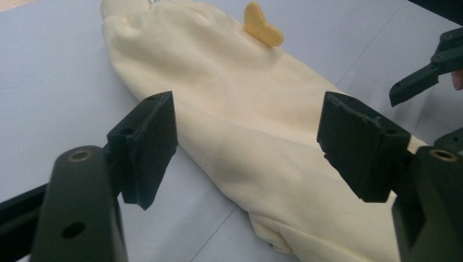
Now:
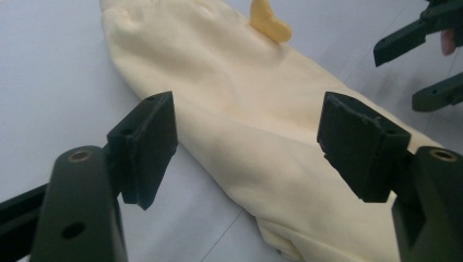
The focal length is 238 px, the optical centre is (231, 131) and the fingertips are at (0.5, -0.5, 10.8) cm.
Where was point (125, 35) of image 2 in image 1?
[124, 41]
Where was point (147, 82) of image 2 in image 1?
[146, 86]
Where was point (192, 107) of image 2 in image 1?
[188, 109]
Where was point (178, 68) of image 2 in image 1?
[175, 71]
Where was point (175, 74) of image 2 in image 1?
[172, 78]
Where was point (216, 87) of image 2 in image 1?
[212, 90]
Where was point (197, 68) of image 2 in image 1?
[193, 71]
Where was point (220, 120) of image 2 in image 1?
[214, 121]
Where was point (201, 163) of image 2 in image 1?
[197, 162]
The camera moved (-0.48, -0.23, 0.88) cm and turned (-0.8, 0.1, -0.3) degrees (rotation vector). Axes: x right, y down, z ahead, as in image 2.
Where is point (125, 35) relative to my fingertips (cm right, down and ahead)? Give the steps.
Same point in image 1: (124, 41)
Lens distortion: small
Corrected for the turn = (124, 41) rotated by (0.8, -0.1, 0.3) degrees = (123, 37)
Parallax in x = 123 - 125 = -2 px, too small to triangulate
Depth by eye: about 17.5 cm
Right of the camera = (x - centre x) * depth / focal length = (125 - 231) * 17.5 / 238 = -7.8 cm
Down from the camera = (y - centre y) * depth / focal length = (35 - 131) * 17.5 / 238 = -7.1 cm
Offset = (right, down, depth) - fingertips = (-7.8, -7.1, 17.5) - (0.5, -0.5, 10.8) = (-8.3, -6.6, 6.7) cm
Would the fingertips close on that exact spot? no
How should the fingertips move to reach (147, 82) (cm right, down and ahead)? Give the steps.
Same point in image 1: (146, 86)
Lens distortion: small
Corrected for the turn = (146, 86) rotated by (0.8, -0.1, 0.3) degrees = (146, 82)
Parallax in x = 146 - 147 = -1 px, too small to triangulate
Depth by eye: about 17.7 cm
Right of the camera = (x - centre x) * depth / focal length = (147 - 231) * 17.7 / 238 = -6.2 cm
Down from the camera = (y - centre y) * depth / focal length = (82 - 131) * 17.7 / 238 = -3.6 cm
Offset = (right, down, depth) - fingertips = (-6.2, -3.6, 17.7) - (0.5, -0.5, 10.8) = (-6.7, -3.1, 6.9) cm
Would the fingertips close on that exact spot? no
